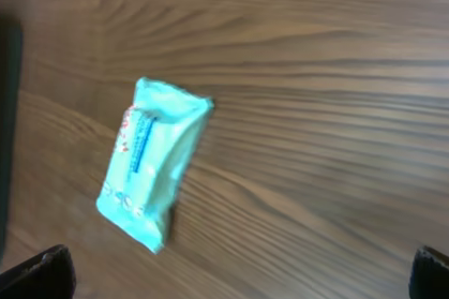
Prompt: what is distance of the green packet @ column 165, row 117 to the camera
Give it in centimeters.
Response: ~28 centimeters

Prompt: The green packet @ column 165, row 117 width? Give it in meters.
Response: ~0.06 meters

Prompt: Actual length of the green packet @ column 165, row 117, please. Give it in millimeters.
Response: ~129 millimeters

